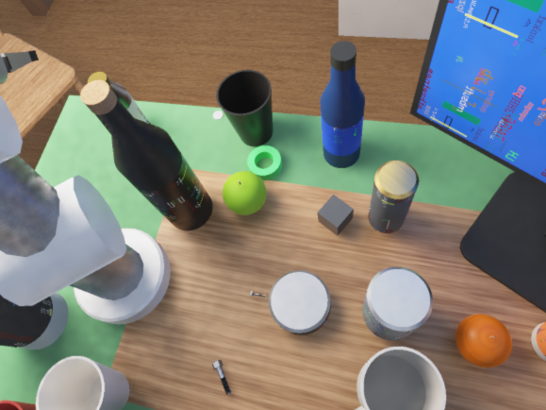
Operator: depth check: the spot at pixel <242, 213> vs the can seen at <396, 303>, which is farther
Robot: spot at pixel <242, 213>
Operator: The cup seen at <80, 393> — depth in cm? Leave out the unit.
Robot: 58.1
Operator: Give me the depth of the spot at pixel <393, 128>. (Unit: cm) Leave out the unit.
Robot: 70.0
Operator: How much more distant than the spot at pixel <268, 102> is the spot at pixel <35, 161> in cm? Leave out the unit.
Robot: 126.2
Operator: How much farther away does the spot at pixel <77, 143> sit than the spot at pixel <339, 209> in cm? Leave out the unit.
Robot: 16.3
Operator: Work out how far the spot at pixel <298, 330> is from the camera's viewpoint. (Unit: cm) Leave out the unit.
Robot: 56.2
